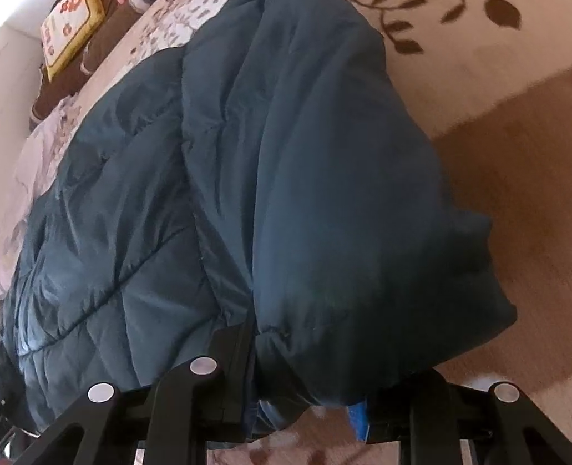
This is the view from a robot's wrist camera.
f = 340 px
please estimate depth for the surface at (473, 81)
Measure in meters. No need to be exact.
It's 0.15 meters away.

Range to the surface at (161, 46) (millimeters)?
505 millimeters from the camera.

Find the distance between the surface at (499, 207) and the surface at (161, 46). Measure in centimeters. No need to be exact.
Straight line: 58 centimeters.

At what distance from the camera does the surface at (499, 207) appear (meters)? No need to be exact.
It's roughly 0.13 meters from the lens.

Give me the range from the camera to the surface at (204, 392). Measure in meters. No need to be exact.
Estimated at 0.07 meters.

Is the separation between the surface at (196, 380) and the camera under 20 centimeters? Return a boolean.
true

